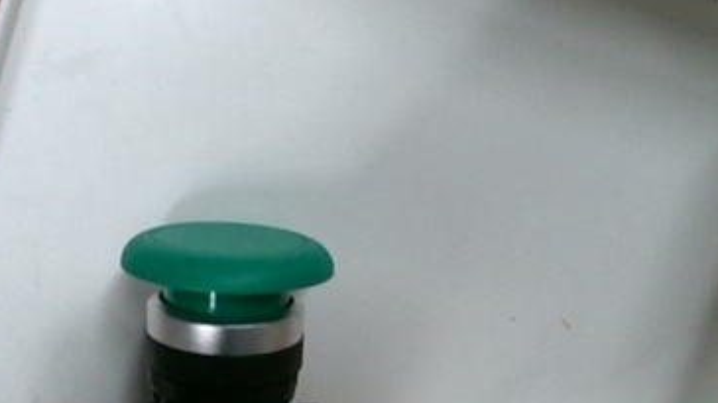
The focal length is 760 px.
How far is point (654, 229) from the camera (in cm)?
18.8
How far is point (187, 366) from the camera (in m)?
0.13
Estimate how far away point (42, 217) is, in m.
0.17
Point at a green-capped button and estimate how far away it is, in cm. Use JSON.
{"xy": [227, 274], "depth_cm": 12.5}
